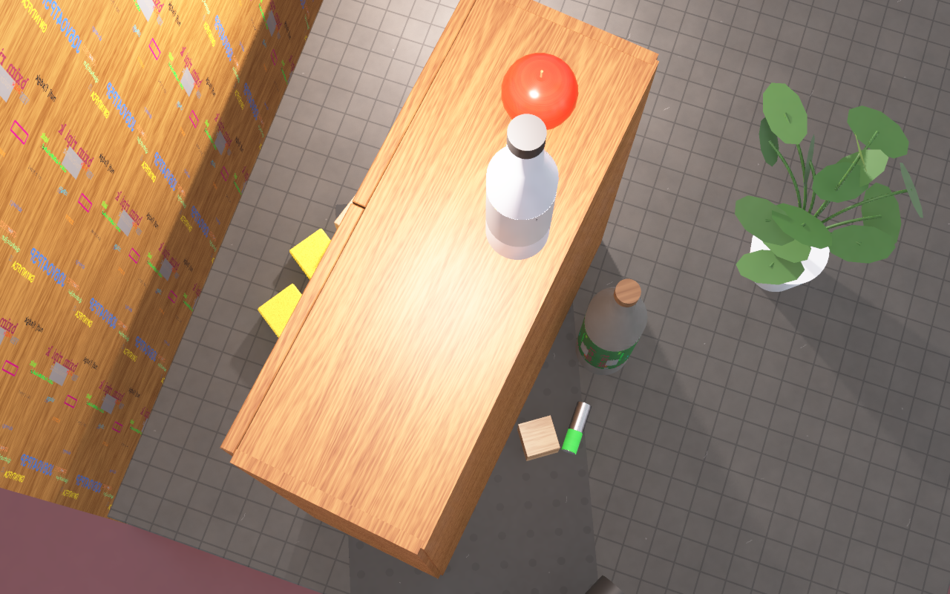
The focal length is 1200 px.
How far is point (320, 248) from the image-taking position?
1.703 meters

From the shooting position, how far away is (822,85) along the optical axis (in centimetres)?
179.5

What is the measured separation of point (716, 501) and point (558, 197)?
2.189 feet

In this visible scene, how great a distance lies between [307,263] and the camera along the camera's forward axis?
5.568 feet

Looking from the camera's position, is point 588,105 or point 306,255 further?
point 306,255

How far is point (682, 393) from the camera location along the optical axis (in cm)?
167.3

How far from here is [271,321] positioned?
65.65 inches

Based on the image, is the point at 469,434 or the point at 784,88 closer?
the point at 469,434

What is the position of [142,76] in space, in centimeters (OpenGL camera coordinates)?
(-44.6, 29.6, -161.5)

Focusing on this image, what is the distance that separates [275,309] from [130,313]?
0.311m

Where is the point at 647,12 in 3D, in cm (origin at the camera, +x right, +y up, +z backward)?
(26.2, 43.1, -182.7)

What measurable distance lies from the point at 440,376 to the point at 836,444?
0.781 m

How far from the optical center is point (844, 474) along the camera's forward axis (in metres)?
1.643

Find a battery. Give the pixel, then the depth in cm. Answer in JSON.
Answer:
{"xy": [576, 428], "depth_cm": 163.9}

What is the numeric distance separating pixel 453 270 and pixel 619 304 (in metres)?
0.347

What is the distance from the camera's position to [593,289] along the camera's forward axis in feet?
5.619

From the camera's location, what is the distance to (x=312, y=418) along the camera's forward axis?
1084mm

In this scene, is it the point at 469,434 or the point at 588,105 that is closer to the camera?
the point at 469,434
